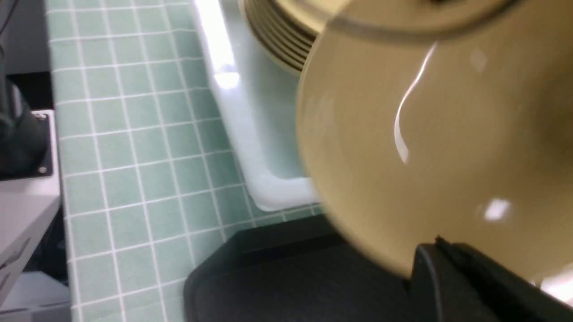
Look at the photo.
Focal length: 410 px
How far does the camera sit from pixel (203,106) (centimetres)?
~55 centimetres

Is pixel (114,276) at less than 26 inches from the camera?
yes

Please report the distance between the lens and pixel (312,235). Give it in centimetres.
~48 centimetres

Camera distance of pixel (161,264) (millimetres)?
~455 millimetres

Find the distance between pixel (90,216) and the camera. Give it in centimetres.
~46 centimetres

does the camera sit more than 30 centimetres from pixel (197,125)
yes

